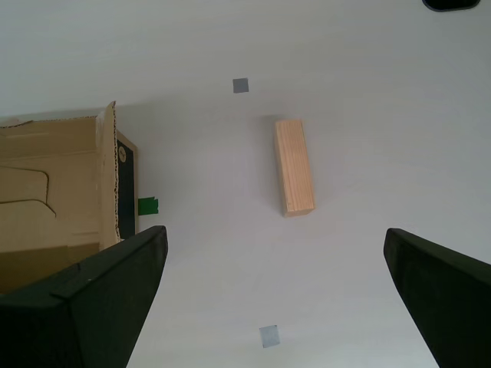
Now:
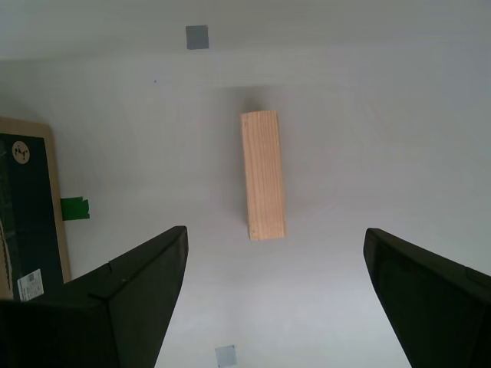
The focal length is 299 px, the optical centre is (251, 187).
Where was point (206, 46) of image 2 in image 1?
[247, 90]
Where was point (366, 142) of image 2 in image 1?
[371, 149]
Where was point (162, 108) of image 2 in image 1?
[216, 131]
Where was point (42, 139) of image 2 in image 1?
[132, 151]
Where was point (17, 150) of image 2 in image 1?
[120, 152]
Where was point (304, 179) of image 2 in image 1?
[326, 178]
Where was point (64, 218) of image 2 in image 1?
[139, 213]
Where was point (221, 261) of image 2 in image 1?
[262, 247]
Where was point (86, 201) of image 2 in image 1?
[156, 200]
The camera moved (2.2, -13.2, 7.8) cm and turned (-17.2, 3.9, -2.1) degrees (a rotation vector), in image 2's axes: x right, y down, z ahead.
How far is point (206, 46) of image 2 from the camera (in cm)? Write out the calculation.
Same point in image 1: (247, 90)
Lens distortion: small
Corrected for the turn = (247, 90) rotated by (17.2, -3.9, 2.1) degrees = (230, -25)
Parallax in y = -25 - 46 = -71 px
Pixels from centre = -25 - 187 = -212 px
Depth = (focal length * move down - pixels from centre * move ahead) / parallax = (299 * (-13.2) - (-212) * 7.8) / (-71) = (-3946.8 - (-1653.6)) / (-71) = -2293.2 / (-71) = 32.3 cm
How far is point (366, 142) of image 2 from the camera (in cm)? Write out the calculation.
Same point in image 1: (371, 149)
Lens distortion: small
Corrected for the turn = (371, 149) rotated by (17.2, -3.9, 2.1) degrees = (360, 58)
Parallax in y = 58 - 142 = -84 px
Pixels from centre = 58 - 187 = -129 px
Depth = (focal length * move down - pixels from centre * move ahead) / parallax = (299 * (-13.2) - (-129) * 7.8) / (-84) = (-3946.8 - (-1006.2)) / (-84) = -2940.6 / (-84) = 35.0 cm
